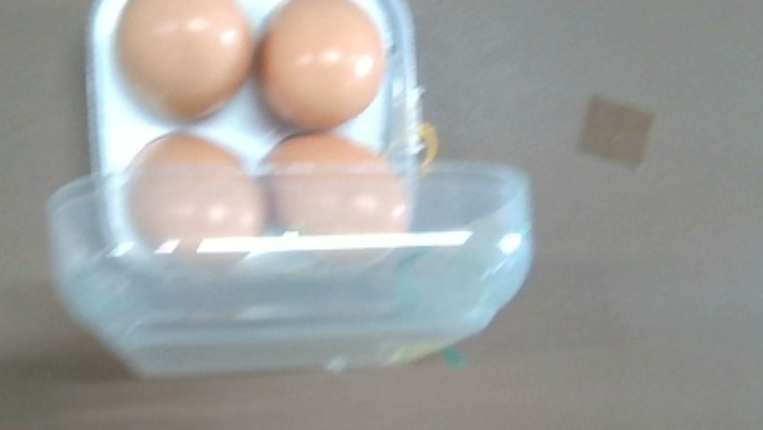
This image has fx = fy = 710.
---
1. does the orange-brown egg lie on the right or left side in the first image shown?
left
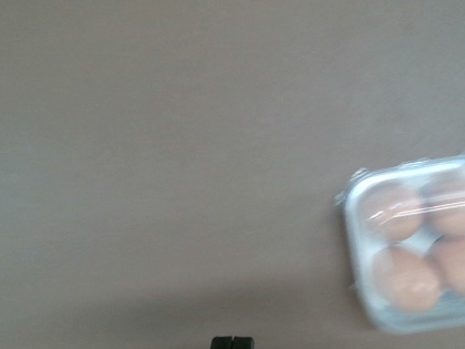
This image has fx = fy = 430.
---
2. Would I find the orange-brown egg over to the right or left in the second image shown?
right
